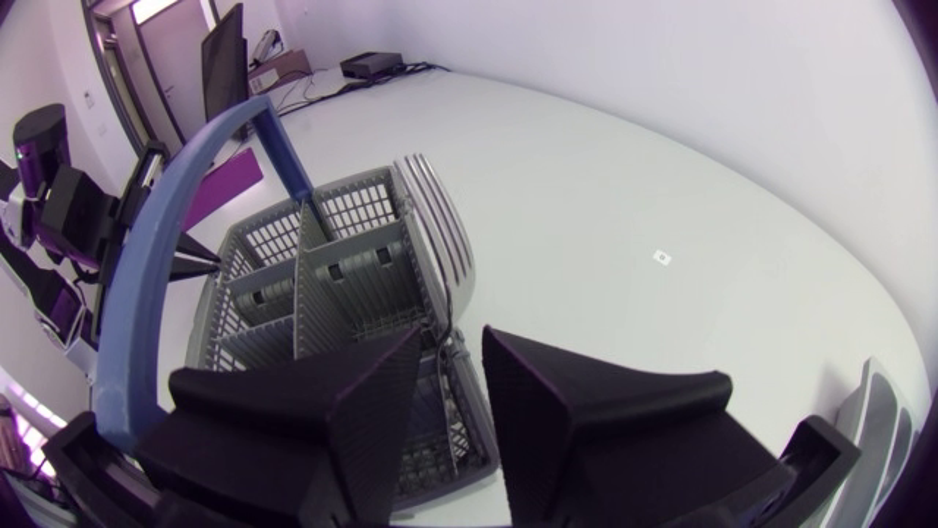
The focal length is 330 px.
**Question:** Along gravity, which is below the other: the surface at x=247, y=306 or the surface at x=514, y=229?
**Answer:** The surface at x=514, y=229

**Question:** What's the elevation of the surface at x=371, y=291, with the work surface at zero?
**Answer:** 5.0 cm

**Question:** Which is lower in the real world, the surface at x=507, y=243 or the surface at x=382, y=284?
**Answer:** The surface at x=507, y=243

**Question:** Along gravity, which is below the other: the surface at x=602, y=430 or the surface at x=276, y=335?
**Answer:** The surface at x=276, y=335

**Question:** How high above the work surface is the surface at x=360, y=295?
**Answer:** 5.0 cm

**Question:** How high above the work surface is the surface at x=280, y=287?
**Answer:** 8.2 cm

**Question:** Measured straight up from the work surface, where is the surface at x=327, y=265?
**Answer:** 8.8 cm

